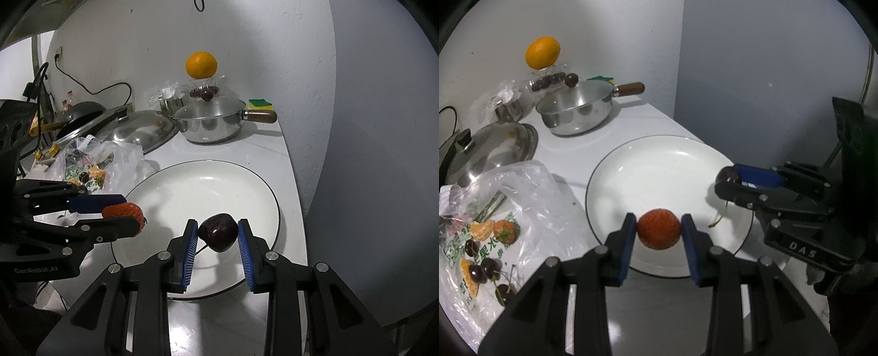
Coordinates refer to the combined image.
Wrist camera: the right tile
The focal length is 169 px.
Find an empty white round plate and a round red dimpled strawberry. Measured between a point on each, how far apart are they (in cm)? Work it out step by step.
Empty white round plate: at (658, 169), depth: about 22.9 cm
Round red dimpled strawberry: at (659, 233), depth: about 10.6 cm
Gap in the image plane: about 4.7 cm
Depth gap = 22.9 - 10.6 = 12.3 cm
Straight-line distance = sqrt(gap in the image plane^2 + depth gap^2) = sqrt(4.7^2 + 12.3^2) = 13.2 cm
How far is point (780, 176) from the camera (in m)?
0.133
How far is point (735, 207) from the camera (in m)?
0.185
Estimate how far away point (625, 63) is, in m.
0.524
